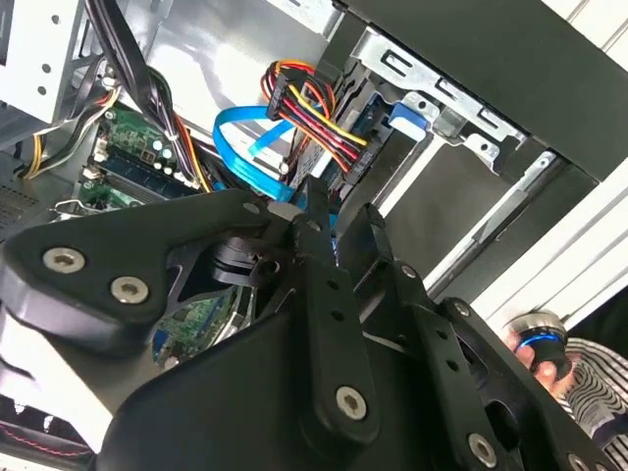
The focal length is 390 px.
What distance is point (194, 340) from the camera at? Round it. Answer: Maybe 45 cm.
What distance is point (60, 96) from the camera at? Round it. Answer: Maybe 17 cm.
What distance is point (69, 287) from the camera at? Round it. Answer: Maybe 6 cm.
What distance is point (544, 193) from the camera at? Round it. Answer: Maybe 17 cm.
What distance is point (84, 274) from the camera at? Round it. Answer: Maybe 7 cm.
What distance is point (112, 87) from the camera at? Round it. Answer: Maybe 27 cm.
